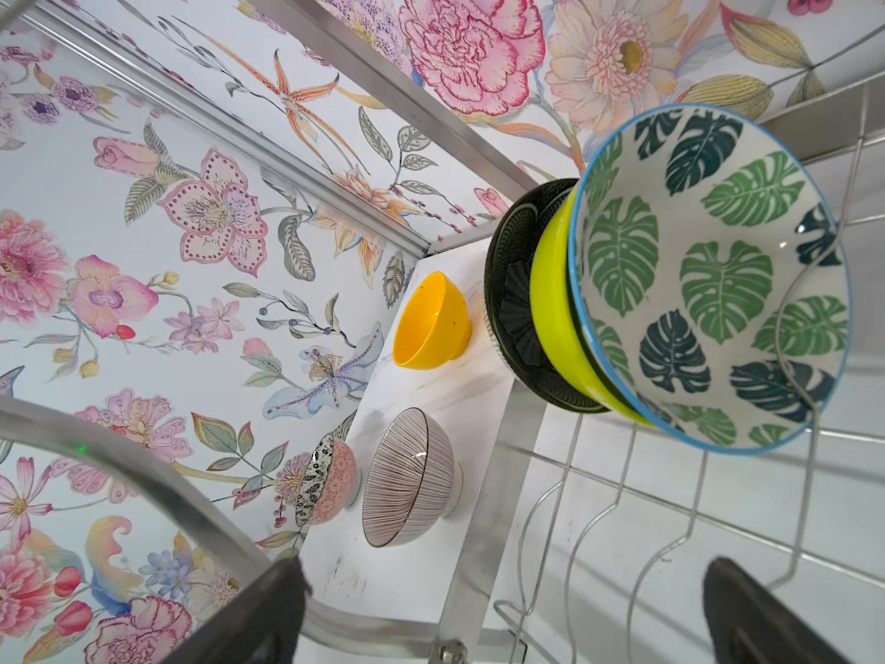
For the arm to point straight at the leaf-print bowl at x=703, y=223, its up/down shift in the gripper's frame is 5.0 centimetres up.
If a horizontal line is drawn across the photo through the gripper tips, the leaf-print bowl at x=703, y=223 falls above it.
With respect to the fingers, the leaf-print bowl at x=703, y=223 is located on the right.
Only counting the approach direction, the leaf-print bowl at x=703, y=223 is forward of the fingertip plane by 13.2 centimetres.
